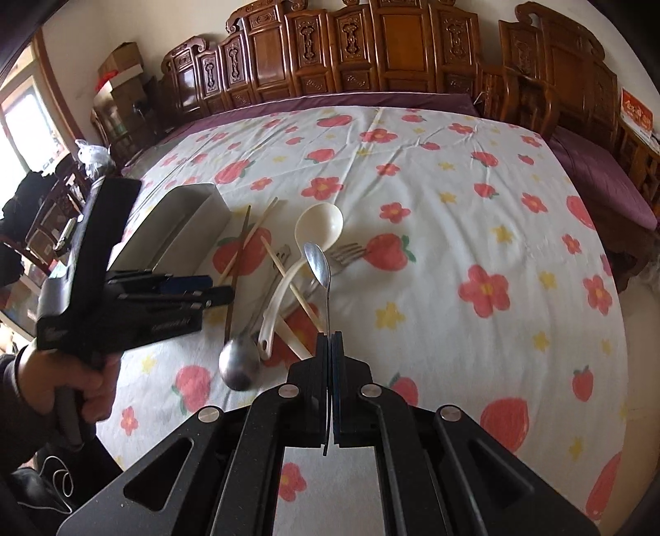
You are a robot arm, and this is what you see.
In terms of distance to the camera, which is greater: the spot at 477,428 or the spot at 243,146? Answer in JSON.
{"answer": "spot at 243,146"}

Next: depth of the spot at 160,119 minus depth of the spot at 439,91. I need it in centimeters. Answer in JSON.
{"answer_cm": 52}

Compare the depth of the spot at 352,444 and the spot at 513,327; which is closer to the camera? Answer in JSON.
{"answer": "spot at 352,444"}

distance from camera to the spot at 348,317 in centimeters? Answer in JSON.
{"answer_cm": 22}

